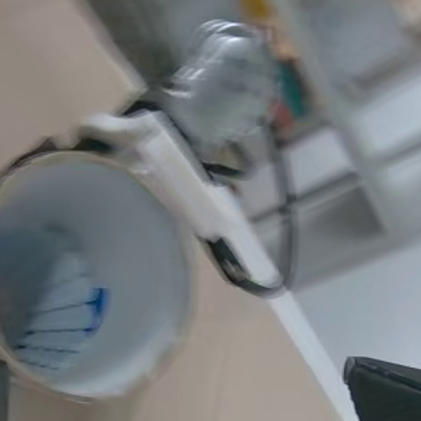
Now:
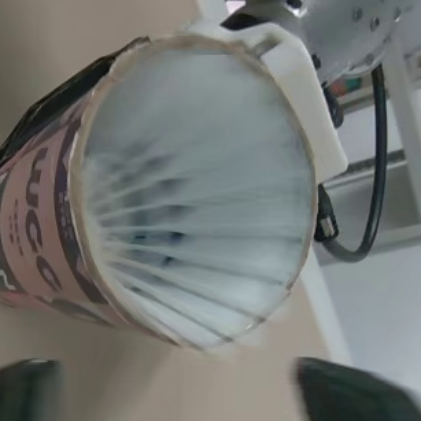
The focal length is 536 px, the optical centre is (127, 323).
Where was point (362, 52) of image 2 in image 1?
[253, 116]
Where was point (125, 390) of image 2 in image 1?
out of view
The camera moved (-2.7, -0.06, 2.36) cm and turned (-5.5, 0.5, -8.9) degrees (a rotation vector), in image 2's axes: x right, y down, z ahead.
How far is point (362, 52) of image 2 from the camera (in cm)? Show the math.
Match in image 1: (253, 116)
Lens distortion: small
Without the rotation = (253, 116) rotated by (5.5, -0.5, 8.9) degrees = (289, 78)
Parallax in x = 289 - 362 = -73 px
Pixels from centre = 289 - 127 = 162 px
Depth = (focal length * move right - pixels from centre * move ahead) / parallax = (536 * (-2.7) - 162 * 2.36) / (-73) = (-1447.2 - 382.32) / (-73) = -1829.52 / (-73) = 25.1 cm
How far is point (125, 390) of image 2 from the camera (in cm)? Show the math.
Match in image 1: out of view, so can't triangulate
Depth ≈ 31.7 cm
